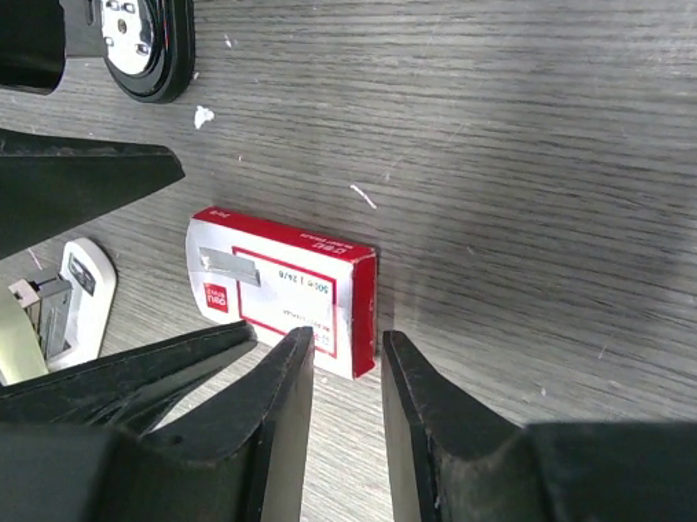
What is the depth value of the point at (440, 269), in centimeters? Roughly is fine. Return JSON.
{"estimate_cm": 14}

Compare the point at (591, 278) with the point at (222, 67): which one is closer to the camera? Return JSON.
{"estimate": "point at (591, 278)"}

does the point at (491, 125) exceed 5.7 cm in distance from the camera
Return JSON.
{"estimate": true}

